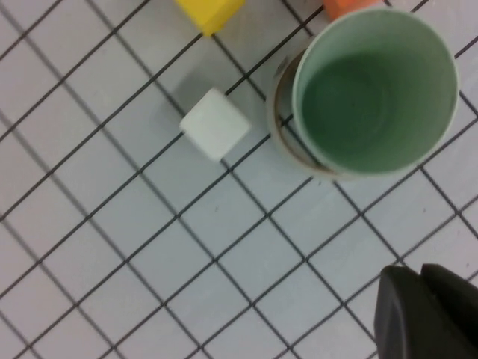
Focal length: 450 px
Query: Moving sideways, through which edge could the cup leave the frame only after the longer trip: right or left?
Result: Left.
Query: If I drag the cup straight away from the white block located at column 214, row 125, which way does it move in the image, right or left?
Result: Right.
